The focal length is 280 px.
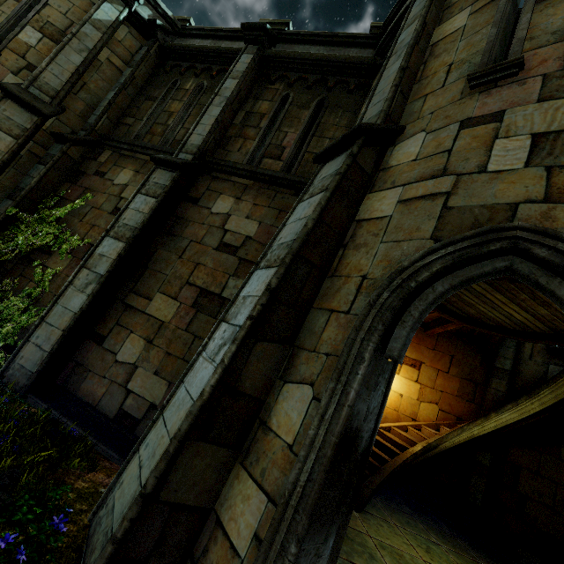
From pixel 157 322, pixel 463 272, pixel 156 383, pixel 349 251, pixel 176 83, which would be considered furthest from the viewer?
pixel 176 83

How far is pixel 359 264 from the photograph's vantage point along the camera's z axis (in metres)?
3.17

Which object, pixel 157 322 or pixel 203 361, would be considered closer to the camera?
pixel 203 361

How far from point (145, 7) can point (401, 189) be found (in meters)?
10.2

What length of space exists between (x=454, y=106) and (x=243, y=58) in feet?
20.5

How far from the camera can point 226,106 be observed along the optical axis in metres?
6.92

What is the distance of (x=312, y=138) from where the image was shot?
6594 mm

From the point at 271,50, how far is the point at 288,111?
1.97m

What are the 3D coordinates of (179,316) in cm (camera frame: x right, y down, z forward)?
(-192, 65, 528)

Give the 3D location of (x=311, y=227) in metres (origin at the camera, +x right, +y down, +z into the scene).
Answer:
(0.33, -0.61, 3.19)

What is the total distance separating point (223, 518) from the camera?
2572 mm

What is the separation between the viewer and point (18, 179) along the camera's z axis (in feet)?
22.9

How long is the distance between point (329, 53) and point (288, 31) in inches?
57.2

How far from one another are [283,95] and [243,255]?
182 inches

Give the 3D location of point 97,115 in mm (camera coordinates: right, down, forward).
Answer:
(-5161, -4668, 7883)

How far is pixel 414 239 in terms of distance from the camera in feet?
9.25

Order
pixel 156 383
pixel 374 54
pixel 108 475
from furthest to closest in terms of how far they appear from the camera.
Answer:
1. pixel 374 54
2. pixel 156 383
3. pixel 108 475

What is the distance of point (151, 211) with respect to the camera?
5773 mm

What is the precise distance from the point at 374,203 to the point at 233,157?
4578 mm

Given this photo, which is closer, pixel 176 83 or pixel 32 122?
pixel 32 122

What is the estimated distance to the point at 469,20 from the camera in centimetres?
415

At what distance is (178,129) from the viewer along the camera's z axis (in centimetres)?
761

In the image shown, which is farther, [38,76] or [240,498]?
[38,76]
